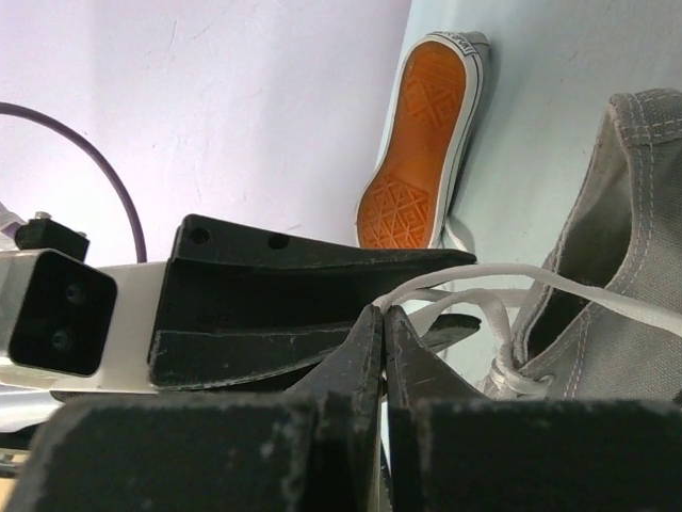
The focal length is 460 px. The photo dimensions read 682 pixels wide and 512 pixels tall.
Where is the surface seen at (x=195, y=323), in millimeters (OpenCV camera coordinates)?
(-58, 28, 192)

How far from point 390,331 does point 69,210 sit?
32.02 inches

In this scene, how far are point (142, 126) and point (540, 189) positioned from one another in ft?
2.15

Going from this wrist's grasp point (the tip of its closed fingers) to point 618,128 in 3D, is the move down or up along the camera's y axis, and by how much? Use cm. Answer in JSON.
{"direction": "up", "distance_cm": 5.2}

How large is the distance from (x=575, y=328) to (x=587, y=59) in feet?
0.57

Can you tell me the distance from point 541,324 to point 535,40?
0.760 ft

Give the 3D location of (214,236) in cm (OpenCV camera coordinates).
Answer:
(-5.2, -0.8, 19.8)

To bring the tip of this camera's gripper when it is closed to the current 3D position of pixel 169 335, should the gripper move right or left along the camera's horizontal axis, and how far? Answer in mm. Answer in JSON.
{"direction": "left", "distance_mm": 79}

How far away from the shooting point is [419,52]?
34.7cm

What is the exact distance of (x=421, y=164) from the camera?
38.7 cm

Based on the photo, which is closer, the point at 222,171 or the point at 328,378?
the point at 328,378

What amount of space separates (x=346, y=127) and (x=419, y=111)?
41.4 centimetres

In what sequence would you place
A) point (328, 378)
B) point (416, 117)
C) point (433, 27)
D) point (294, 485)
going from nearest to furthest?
point (294, 485)
point (328, 378)
point (416, 117)
point (433, 27)

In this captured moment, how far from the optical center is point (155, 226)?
0.81m

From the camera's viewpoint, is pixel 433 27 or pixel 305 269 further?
pixel 433 27

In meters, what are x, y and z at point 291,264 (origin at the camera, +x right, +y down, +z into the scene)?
(-0.020, 0.003, 0.190)

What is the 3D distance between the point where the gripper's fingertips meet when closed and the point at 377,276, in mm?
36

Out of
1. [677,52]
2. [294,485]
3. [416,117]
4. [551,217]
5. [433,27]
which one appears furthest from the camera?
[433,27]

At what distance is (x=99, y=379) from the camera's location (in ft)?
0.62

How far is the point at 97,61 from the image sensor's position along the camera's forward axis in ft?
2.29

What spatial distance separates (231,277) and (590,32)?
237 mm

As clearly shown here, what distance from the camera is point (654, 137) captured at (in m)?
0.11

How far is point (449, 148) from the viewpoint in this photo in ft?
1.20

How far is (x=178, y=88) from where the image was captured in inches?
28.48

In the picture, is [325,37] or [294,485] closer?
[294,485]

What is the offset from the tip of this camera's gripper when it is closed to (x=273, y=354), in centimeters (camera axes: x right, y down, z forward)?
(-3.9, 1.9, 2.6)

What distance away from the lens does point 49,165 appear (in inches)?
29.72
